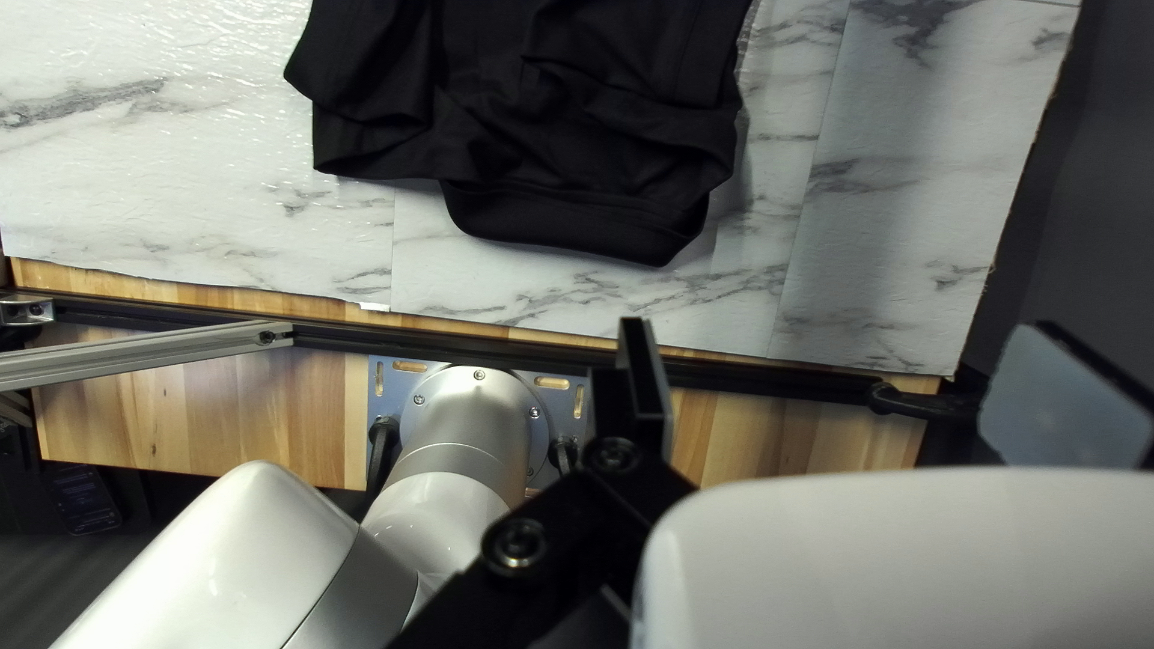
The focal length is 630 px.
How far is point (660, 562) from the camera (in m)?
0.07
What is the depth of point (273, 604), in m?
0.23
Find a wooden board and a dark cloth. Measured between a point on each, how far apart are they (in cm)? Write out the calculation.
Wooden board: at (270, 404), depth ≈ 54.4 cm
Dark cloth: at (555, 104), depth ≈ 44.3 cm
Gap across the image ≈ 33.1 cm
Depth gap = 54.4 - 44.3 = 10.1 cm
Straight-line distance = √(gap across the image² + depth gap²) = √(33.1² + 10.1²) = 34.6 cm
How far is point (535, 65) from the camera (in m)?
0.44
